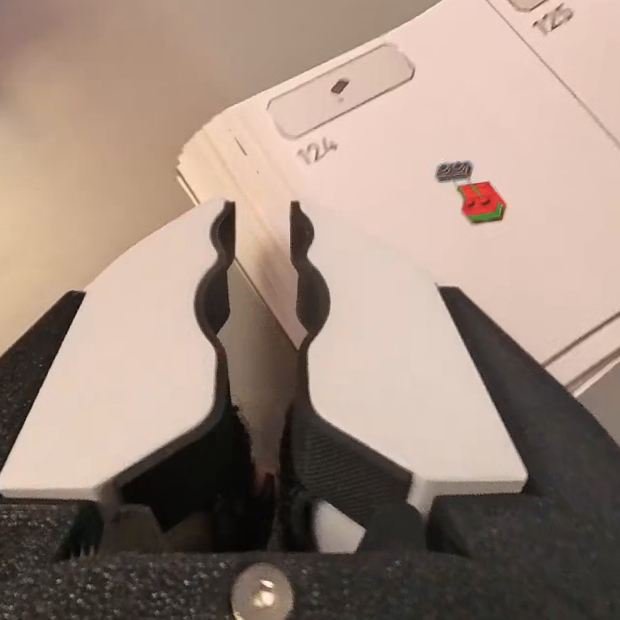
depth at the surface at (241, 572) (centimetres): 6
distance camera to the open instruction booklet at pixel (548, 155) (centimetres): 18
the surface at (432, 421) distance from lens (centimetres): 8
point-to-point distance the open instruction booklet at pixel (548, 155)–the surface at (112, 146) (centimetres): 15
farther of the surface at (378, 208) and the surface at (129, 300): surface at (378, 208)
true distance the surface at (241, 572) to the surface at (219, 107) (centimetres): 15
